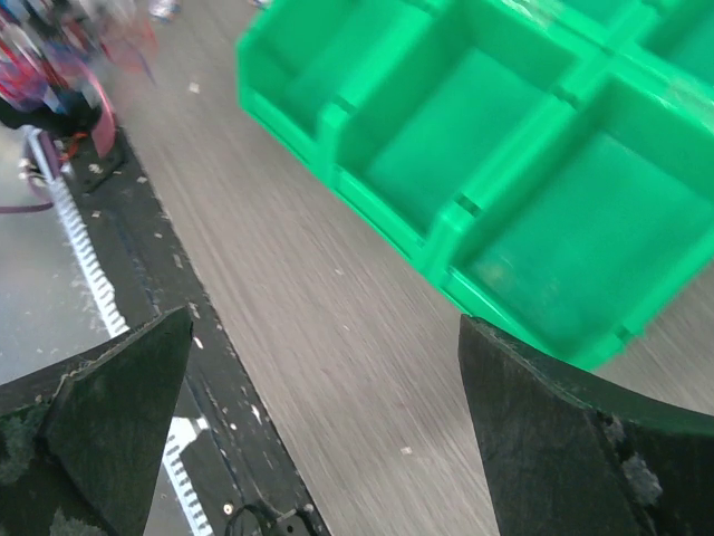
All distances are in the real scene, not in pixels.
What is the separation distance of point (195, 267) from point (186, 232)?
39 millimetres

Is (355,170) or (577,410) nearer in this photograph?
(577,410)

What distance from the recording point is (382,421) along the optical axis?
401 mm

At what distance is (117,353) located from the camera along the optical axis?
10.1cm

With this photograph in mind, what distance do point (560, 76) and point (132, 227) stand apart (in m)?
0.44

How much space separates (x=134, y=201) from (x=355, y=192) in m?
0.28

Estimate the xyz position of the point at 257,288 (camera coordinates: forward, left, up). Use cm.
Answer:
(45.7, 9.6, -2.0)

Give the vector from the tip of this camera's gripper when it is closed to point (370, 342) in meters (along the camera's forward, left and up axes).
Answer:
(0.264, -0.022, -0.046)

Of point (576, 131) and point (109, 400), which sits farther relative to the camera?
point (576, 131)

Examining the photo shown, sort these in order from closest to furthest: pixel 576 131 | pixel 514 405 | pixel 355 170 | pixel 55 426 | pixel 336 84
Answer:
pixel 55 426 < pixel 514 405 < pixel 576 131 < pixel 355 170 < pixel 336 84

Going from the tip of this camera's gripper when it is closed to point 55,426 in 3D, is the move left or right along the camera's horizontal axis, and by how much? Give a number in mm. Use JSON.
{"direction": "left", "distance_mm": 38}

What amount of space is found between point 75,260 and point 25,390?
534 millimetres

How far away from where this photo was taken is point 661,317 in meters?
0.34

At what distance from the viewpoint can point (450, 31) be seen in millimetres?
371

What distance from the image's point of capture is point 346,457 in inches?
16.05

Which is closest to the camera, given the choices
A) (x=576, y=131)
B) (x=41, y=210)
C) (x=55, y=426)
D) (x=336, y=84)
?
(x=55, y=426)

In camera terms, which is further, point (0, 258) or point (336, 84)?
point (0, 258)

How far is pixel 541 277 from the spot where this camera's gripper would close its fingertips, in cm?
26.6

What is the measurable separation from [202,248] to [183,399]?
15.1 centimetres

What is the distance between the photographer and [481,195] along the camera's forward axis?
315mm

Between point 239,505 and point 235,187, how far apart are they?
30.2 centimetres

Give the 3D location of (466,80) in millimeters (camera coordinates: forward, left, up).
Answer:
(409, -91, 157)

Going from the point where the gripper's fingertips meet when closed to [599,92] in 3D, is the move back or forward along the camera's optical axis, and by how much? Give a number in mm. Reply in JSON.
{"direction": "forward", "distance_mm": 158}

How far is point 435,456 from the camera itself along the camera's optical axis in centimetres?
38.4

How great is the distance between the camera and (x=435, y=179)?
0.41 meters

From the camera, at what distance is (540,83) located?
37.7 cm

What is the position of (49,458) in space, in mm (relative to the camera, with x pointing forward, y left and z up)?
(74, 49, -31)
